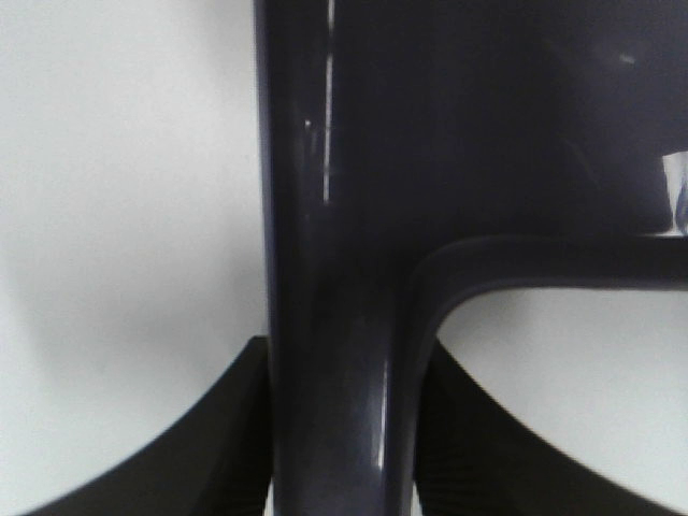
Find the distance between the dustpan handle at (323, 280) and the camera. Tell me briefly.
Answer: I'd say 0.131 meters.
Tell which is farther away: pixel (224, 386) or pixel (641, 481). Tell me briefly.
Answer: Pixel (641, 481) sits farther back.
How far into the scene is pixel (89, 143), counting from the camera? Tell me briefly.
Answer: Around 0.117 meters.
